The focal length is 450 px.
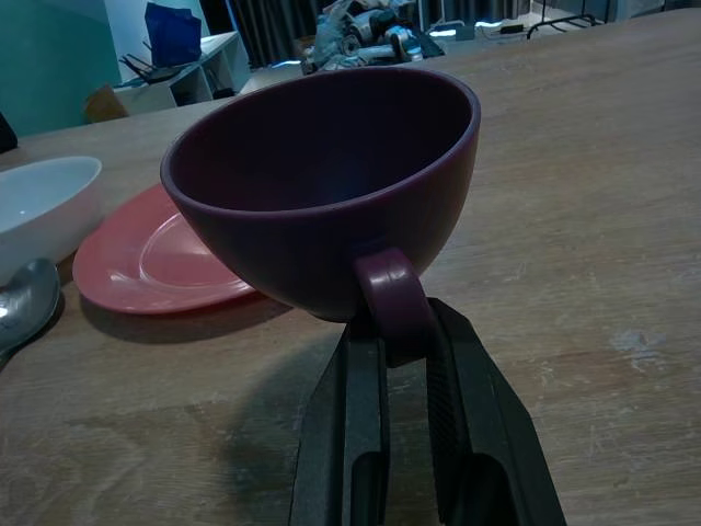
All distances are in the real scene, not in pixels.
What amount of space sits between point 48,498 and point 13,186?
0.290 meters

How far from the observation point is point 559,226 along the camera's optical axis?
0.228 metres

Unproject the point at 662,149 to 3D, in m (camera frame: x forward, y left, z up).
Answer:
(0.273, -0.190, 0.068)

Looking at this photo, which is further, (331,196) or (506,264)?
(506,264)

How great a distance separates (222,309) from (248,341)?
1.20 inches

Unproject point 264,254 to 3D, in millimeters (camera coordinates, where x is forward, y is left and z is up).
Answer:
(93, 19, 1)

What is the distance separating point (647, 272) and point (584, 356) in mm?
59

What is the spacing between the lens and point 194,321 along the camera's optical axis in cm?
22.7

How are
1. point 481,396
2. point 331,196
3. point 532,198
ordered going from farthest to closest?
point 532,198 → point 331,196 → point 481,396

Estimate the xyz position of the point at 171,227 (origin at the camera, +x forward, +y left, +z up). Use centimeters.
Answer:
(31.5, 12.9, 2.3)

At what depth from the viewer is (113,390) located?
0.200m

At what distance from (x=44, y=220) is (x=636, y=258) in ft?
1.079

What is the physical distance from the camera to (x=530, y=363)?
0.163m

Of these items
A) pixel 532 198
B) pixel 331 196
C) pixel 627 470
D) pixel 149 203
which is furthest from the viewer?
pixel 149 203

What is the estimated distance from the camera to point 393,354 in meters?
0.088

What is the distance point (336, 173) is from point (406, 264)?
8.3 centimetres

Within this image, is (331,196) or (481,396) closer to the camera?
(481,396)

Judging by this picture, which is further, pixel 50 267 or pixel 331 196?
pixel 50 267

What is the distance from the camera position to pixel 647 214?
222 mm

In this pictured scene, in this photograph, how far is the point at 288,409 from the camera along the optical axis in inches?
6.84

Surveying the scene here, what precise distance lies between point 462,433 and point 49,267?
292 mm

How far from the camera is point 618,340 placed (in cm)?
16.3

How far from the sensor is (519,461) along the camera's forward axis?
0.213 feet
